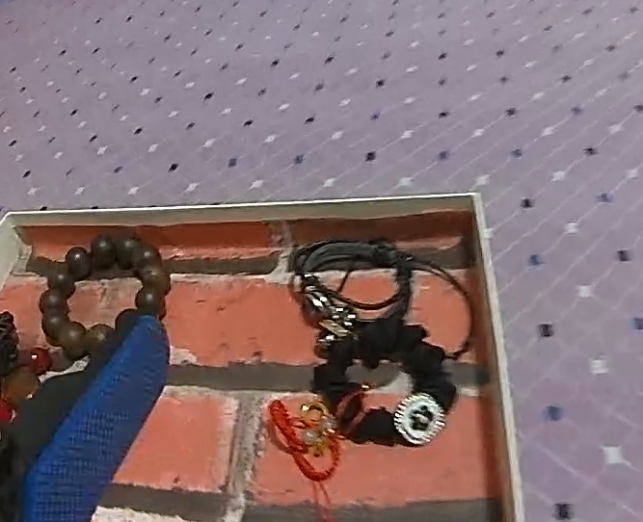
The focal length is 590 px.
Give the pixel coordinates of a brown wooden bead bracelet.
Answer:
(106, 292)

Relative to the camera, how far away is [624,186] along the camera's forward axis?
0.355 metres

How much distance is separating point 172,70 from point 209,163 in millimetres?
191

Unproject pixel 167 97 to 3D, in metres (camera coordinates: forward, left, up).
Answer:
(0.539, 0.149, 0.149)

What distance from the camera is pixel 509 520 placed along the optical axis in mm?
214

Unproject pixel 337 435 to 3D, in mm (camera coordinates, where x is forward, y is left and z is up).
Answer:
(276, -6, -84)

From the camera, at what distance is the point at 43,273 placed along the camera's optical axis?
1.284 ft

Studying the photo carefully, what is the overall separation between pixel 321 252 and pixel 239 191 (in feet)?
0.343

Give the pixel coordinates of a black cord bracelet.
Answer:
(378, 292)

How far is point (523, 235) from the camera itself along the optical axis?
13.61 inches

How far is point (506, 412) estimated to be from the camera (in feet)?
0.767

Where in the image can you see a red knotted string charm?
(309, 435)

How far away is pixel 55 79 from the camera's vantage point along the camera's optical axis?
0.631 meters

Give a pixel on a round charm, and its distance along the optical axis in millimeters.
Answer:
(420, 420), 265 millimeters

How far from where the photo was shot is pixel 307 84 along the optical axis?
51.2 centimetres

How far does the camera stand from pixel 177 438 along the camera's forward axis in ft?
0.945

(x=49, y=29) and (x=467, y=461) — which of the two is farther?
(x=49, y=29)

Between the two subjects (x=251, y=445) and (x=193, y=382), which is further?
(x=193, y=382)

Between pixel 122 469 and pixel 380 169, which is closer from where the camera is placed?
pixel 122 469

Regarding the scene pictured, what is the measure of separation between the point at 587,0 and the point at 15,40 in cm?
77.2

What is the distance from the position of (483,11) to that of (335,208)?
35.4 cm
